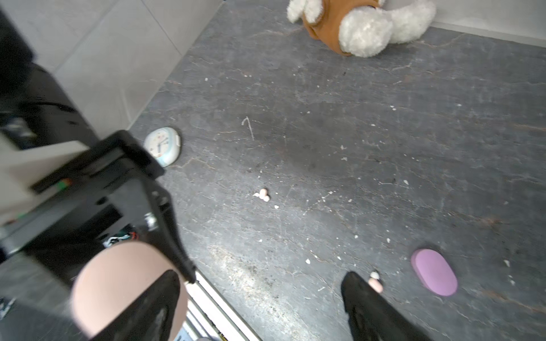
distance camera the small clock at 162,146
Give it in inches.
Approximately 19.7in.

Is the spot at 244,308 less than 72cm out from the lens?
Yes

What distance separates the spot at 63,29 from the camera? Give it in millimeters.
It's about 469mm away.

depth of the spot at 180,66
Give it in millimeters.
It's 633mm away.

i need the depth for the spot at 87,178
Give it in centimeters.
Its depth is about 11.5cm.

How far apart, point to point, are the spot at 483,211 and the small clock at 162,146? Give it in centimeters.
About 66.0cm, straight-line.

